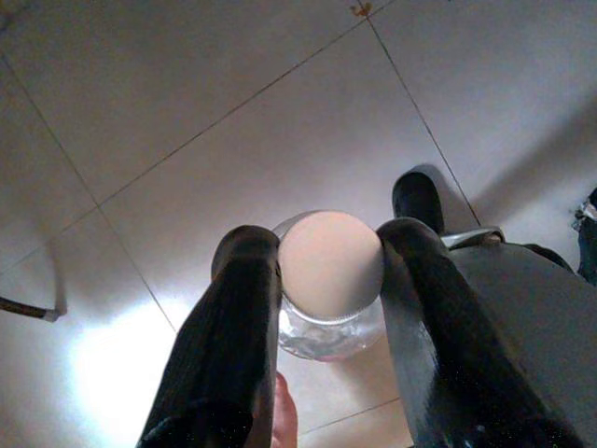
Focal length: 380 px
### Which is at less depth: the spot at (21, 281) or the spot at (332, 395)?
The spot at (332, 395)

### Give the pixel coordinates of the tiled floor. Not visible? Then just say "null".
(187, 112)

